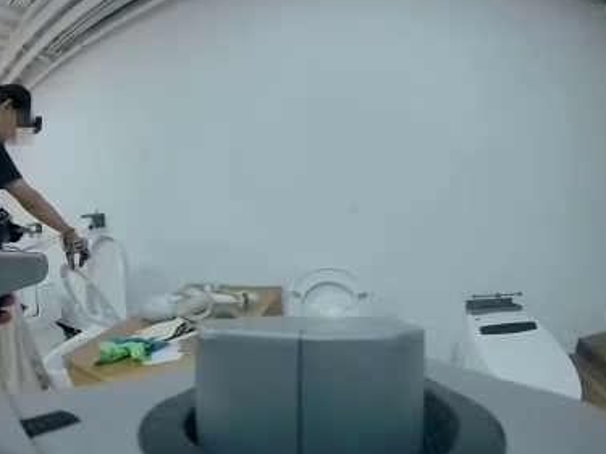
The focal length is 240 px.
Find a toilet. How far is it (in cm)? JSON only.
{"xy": [330, 291], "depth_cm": 97.4}
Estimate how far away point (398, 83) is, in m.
1.037
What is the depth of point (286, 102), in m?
1.105
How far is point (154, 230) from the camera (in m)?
1.277
